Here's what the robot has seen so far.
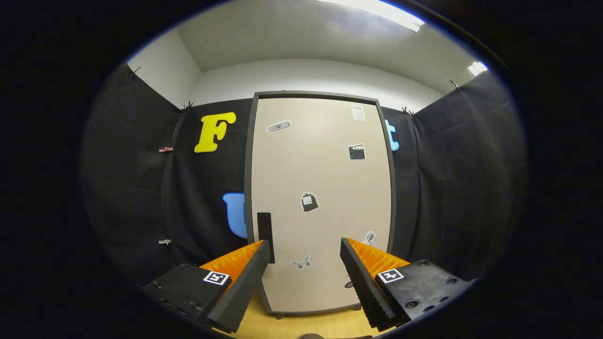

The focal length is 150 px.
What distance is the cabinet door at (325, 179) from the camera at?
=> 0.363 m
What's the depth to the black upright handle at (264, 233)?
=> 0.328 m
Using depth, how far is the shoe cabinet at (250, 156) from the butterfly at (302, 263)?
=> 0.334 m
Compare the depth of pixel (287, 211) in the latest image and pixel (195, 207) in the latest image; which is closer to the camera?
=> pixel (287, 211) in the latest image
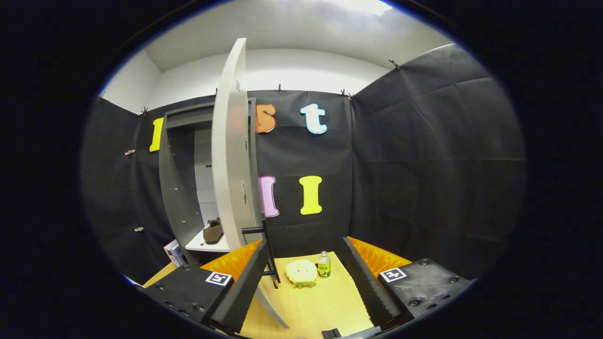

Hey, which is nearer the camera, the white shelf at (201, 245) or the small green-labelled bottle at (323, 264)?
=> the white shelf
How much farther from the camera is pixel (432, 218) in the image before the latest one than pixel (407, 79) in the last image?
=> 0.224 m
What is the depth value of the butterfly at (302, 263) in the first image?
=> 0.328 m
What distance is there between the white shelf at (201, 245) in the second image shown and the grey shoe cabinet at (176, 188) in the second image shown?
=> 0.302 m
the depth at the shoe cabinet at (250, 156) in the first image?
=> 0.357 m
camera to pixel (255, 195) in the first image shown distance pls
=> 0.342 m
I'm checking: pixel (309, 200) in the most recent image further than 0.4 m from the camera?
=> yep
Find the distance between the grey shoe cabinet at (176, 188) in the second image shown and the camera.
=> 0.505 m
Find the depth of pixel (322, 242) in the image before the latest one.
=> 0.340 m
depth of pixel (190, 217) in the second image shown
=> 0.585 m
